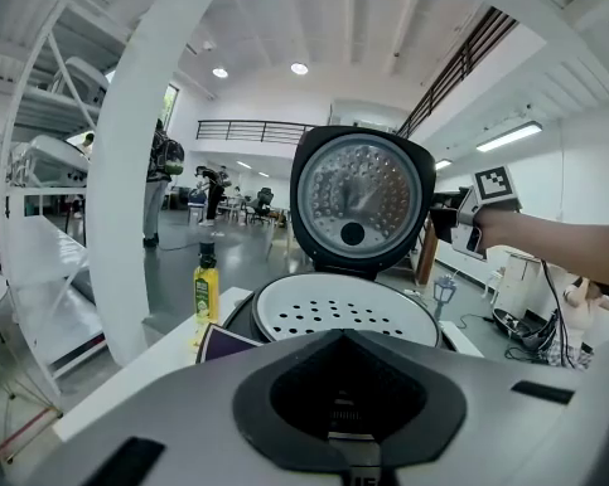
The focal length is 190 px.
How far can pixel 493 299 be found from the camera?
166.4cm

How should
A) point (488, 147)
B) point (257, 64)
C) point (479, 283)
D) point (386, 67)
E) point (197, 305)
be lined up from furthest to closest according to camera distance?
point (257, 64) → point (386, 67) → point (479, 283) → point (488, 147) → point (197, 305)

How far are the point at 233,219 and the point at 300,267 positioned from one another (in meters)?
3.670

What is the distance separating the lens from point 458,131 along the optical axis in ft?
7.005

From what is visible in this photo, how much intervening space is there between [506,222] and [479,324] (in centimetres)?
203.1

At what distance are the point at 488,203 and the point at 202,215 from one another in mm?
5295

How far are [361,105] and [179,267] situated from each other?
7.332 m

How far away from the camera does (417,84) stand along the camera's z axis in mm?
4881

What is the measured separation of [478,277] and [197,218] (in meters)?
6.212

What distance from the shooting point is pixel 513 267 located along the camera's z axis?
1.357 metres

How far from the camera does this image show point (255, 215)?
5.920 metres

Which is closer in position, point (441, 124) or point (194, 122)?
point (441, 124)

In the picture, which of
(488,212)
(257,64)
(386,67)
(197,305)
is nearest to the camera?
(488,212)

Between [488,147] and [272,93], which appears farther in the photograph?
[272,93]

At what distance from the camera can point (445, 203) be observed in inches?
10.64

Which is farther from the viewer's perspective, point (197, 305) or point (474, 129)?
point (474, 129)

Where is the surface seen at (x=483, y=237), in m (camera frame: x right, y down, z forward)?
(0.295, -0.007, 0.233)

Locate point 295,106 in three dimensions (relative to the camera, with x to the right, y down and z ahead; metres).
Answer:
(-0.480, -4.941, 6.053)

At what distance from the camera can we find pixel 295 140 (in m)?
6.270

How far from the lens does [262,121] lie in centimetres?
625.0

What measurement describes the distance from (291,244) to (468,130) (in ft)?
10.922

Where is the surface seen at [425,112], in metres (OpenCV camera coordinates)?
(2.466, -2.806, 3.010)

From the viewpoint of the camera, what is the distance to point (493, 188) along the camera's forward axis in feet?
0.697
